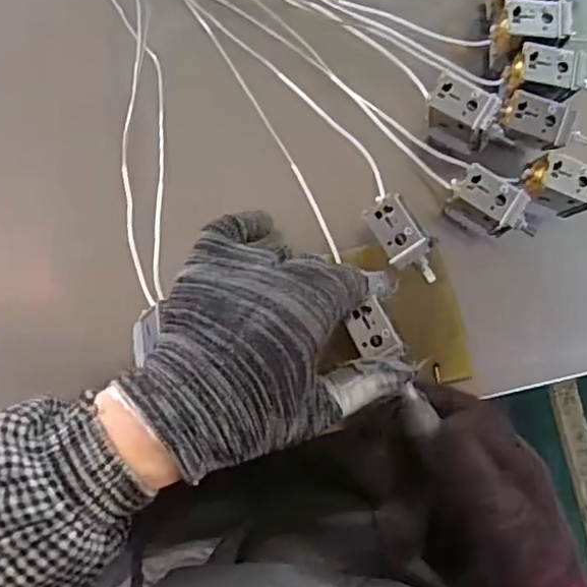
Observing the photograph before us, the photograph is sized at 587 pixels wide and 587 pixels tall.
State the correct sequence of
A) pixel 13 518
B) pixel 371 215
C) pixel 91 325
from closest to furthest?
pixel 13 518 < pixel 371 215 < pixel 91 325

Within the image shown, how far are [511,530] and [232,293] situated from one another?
17.8 cm

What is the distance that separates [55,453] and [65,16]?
0.950 ft

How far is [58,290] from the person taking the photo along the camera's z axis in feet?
1.561

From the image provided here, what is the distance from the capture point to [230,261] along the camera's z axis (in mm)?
333

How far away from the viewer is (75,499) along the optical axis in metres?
0.286

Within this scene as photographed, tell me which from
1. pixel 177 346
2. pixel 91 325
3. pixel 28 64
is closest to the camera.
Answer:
pixel 177 346

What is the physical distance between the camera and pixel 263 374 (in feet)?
0.982

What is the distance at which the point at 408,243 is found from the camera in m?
0.354

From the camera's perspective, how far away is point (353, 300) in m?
0.328

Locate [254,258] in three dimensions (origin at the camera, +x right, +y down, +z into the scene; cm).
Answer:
(-1.9, -1.8, 33.7)

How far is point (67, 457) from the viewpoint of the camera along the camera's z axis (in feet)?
0.955

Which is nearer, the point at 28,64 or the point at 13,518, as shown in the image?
the point at 13,518

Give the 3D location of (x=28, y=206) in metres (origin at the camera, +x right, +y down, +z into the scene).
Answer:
(-0.178, -0.061, 0.459)

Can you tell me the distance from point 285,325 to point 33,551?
0.448 feet

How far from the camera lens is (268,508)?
0.470 meters

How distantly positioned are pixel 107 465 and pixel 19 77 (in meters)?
0.277

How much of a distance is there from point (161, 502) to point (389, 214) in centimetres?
25.3

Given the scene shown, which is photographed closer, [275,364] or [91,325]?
[275,364]

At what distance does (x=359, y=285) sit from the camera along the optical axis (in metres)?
0.334

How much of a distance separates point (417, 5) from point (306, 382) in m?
0.272

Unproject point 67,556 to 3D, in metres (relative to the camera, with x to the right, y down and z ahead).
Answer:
(-0.092, 0.108, 0.284)

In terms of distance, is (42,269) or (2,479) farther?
(42,269)
